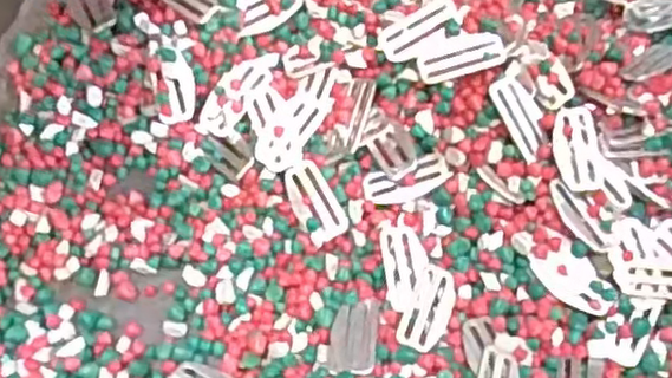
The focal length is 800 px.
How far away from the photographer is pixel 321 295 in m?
0.520

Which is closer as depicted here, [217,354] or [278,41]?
[217,354]

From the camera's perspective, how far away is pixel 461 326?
503mm

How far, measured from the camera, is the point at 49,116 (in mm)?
587

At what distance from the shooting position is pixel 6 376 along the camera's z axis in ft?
1.656

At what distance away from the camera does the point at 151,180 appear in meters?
0.577

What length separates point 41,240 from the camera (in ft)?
1.802

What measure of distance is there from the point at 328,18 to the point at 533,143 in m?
0.172

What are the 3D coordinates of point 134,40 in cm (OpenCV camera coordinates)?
(-14.2, -10.4, 58.7)

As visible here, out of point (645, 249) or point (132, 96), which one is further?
point (132, 96)

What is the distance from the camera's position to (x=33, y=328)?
52.6 centimetres

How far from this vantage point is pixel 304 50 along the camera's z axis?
58.6cm

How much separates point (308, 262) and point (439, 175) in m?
0.107

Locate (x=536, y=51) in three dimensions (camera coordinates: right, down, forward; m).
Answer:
(0.139, -0.095, 0.548)

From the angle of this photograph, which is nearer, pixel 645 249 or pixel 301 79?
pixel 645 249

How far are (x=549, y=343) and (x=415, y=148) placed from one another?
0.160m

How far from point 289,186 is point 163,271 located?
0.102 metres

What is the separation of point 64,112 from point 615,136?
0.383m

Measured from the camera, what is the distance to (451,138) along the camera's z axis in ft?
1.767

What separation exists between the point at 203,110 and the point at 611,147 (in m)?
0.281

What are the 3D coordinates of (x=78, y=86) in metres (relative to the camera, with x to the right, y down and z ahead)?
(-0.180, -0.071, 0.585)
